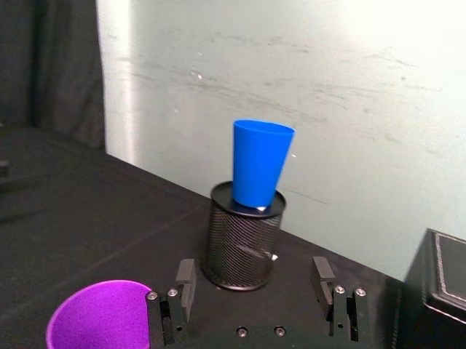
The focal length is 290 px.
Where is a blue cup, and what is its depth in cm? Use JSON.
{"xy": [261, 163], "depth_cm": 27.4}
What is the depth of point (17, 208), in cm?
40.4
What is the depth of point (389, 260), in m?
0.63
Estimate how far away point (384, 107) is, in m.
0.56
